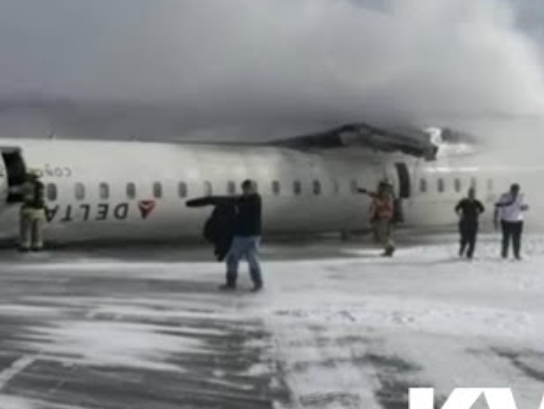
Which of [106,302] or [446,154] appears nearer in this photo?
[106,302]

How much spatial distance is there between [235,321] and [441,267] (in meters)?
7.70

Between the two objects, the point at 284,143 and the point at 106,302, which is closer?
the point at 106,302

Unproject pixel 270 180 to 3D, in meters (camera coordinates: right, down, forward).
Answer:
(-0.05, -0.60, 25.44)

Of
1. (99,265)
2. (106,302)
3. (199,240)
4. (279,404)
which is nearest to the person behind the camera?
(279,404)

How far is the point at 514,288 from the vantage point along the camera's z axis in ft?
52.4

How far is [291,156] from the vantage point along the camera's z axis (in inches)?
1030

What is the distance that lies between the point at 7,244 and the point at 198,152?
16.8 feet

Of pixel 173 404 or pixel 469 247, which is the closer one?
pixel 173 404

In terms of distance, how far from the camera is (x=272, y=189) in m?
25.4

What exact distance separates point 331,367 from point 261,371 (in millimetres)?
698

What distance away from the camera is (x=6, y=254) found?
21.4 metres

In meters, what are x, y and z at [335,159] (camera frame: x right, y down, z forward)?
(1.68, -1.19, 26.73)

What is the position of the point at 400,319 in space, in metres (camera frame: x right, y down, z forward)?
(1.61, 1.44, 12.69)

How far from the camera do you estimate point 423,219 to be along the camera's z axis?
92.2 feet

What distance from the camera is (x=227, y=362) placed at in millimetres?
10151

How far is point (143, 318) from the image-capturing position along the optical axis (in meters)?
12.8

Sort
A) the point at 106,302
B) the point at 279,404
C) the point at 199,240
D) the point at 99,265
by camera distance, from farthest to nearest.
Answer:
the point at 199,240, the point at 99,265, the point at 106,302, the point at 279,404

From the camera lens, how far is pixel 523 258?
21.0 m

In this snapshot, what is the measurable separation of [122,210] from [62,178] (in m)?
1.58

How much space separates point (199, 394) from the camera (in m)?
8.80

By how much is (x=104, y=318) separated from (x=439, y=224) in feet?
56.2

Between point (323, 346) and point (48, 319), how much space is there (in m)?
3.75
